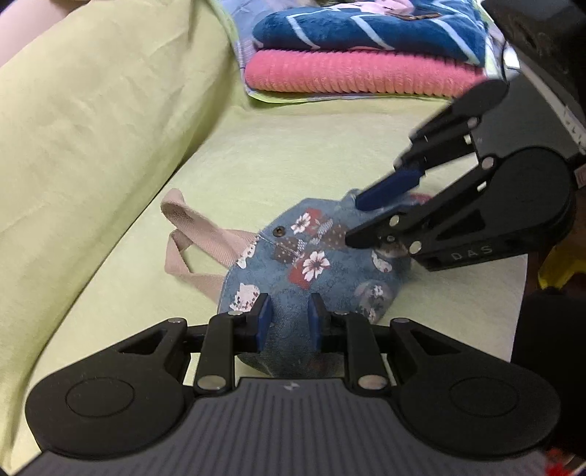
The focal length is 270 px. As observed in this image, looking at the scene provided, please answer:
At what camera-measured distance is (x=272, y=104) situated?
60.7 centimetres

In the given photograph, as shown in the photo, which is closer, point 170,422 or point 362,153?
point 170,422

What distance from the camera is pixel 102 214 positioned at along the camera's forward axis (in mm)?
402

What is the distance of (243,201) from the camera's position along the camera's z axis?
36.7cm

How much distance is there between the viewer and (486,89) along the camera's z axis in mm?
131

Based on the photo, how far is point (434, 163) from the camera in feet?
0.57

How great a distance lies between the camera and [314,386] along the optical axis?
0.06 meters

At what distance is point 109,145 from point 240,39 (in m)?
0.39

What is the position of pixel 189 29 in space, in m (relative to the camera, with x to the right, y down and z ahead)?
(-0.224, -0.453, 0.426)

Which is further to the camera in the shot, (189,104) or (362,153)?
(189,104)

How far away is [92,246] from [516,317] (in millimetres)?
595

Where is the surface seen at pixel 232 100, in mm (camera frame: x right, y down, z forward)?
(-153, -348, 605)

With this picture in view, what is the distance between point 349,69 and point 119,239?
1.773 ft

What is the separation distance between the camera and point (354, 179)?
320mm

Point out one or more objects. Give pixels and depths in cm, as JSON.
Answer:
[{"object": "yellow-green sofa seat", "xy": [293, 154], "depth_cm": 40.4}, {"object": "shopping bag", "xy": [312, 263], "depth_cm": 19.6}, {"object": "yellow-green back cushion", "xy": [91, 128], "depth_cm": 34.9}]

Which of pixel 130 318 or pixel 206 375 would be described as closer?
pixel 206 375

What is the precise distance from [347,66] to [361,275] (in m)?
0.44

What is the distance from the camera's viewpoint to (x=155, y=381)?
55mm
